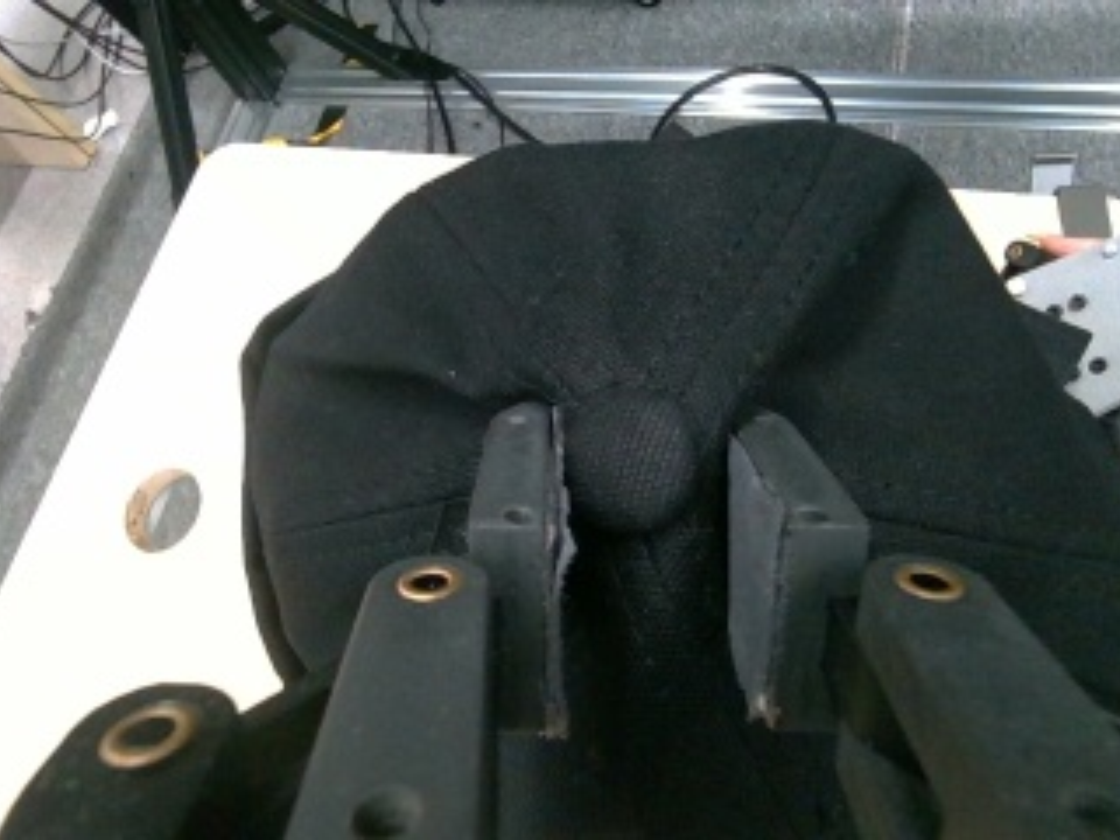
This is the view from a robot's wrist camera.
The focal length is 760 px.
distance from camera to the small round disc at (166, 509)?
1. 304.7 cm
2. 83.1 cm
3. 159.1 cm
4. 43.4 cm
4.
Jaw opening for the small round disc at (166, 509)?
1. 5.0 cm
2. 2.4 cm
1.
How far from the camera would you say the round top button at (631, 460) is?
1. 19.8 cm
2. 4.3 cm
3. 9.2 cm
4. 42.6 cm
3.
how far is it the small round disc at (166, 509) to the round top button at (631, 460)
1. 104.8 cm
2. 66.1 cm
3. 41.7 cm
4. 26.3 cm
3.
